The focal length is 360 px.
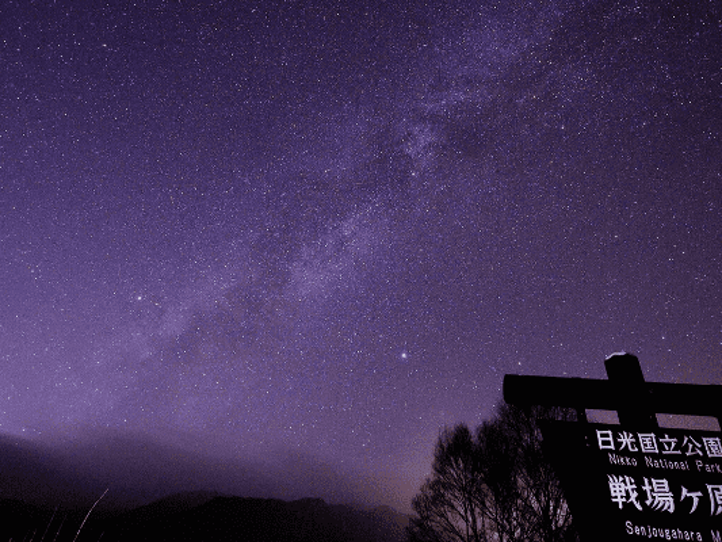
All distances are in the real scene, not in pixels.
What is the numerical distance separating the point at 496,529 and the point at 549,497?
238 cm

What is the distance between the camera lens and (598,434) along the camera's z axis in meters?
3.79

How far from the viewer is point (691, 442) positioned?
3712mm

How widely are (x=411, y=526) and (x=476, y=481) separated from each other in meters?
4.64

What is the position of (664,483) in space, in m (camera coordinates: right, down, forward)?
(3.09, 2.15, 3.57)

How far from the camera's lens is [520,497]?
12494 millimetres

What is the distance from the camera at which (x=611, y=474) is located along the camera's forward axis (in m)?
3.61

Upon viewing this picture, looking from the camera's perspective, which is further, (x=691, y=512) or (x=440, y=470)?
(x=440, y=470)

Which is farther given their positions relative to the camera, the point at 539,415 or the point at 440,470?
the point at 440,470

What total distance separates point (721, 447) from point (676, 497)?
0.77 m

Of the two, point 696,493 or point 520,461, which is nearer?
point 696,493

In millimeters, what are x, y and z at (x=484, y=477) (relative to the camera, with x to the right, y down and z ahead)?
(4841, 8034, 13851)

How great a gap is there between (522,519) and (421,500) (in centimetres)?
505

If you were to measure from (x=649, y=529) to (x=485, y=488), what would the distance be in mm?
11971

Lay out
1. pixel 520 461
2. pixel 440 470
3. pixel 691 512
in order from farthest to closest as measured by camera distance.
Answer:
pixel 440 470 → pixel 520 461 → pixel 691 512

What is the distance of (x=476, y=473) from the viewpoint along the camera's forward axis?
14216mm

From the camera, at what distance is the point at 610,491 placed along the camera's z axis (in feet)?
11.7

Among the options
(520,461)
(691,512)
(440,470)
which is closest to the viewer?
(691,512)

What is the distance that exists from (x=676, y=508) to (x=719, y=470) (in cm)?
66

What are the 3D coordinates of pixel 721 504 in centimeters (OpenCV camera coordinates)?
(357, 231, 347)

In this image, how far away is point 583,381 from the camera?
4152 millimetres

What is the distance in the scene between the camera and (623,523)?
11.3 ft

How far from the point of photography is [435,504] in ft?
49.5
